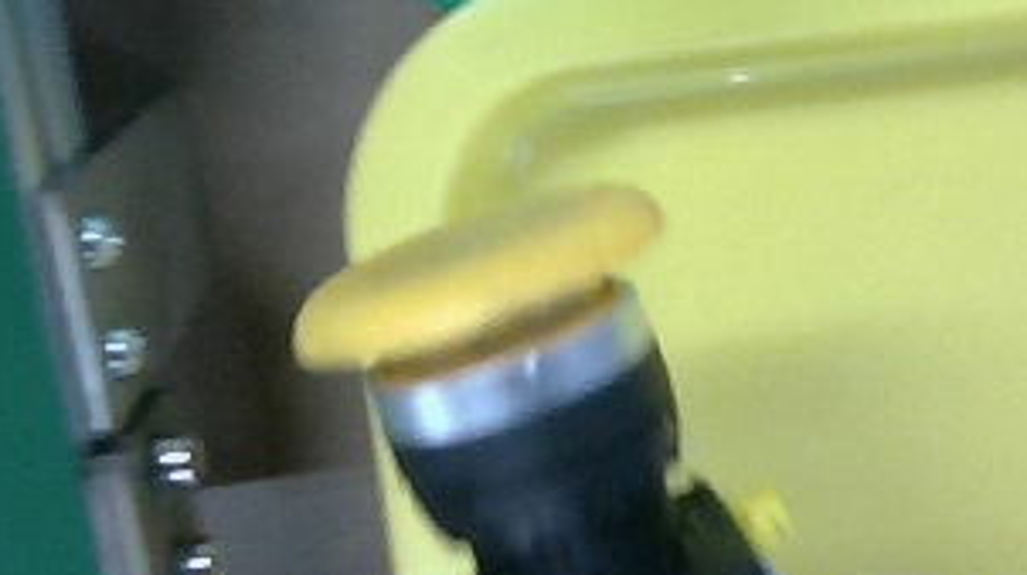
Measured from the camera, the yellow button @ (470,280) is 15.0 cm away.
